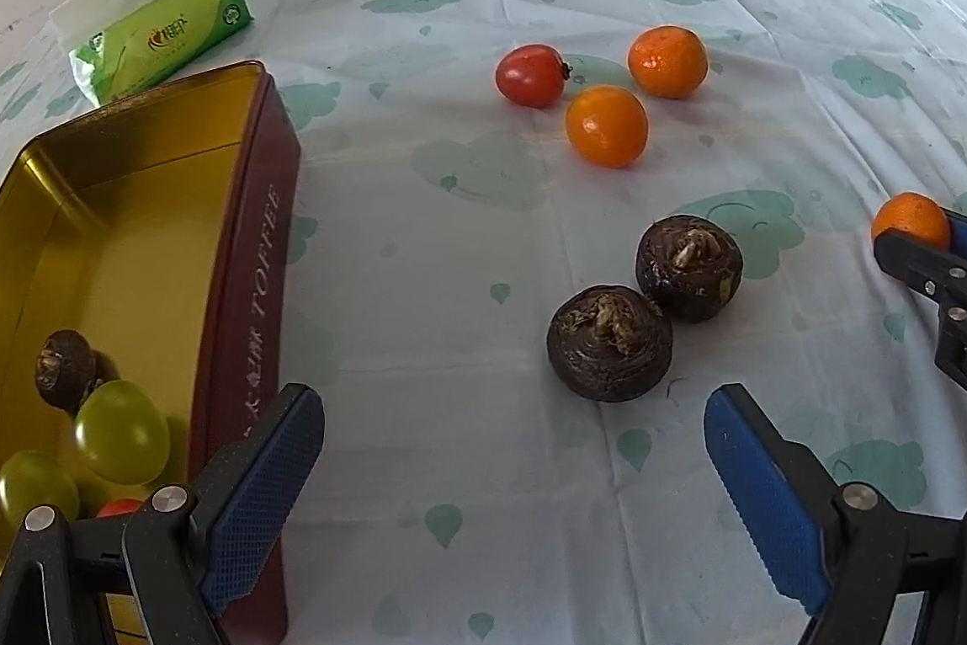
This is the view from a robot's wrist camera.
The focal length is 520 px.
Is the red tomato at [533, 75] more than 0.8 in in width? Yep.
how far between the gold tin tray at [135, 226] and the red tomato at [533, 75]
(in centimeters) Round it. 22
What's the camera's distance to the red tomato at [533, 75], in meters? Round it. 0.23
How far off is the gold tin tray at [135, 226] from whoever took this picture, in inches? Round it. 8
